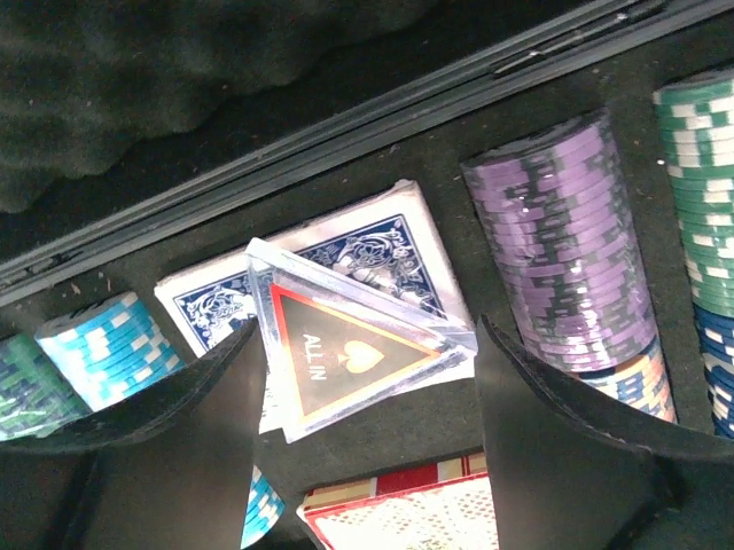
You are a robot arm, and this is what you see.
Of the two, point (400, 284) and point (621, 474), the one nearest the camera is point (621, 474).
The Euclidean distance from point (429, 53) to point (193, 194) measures 7.7 cm.
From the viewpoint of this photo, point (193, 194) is 14.5 cm away.
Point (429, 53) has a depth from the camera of 12.2 cm.
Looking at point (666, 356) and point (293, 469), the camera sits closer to point (666, 356).
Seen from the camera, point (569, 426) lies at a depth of 7.6 cm.
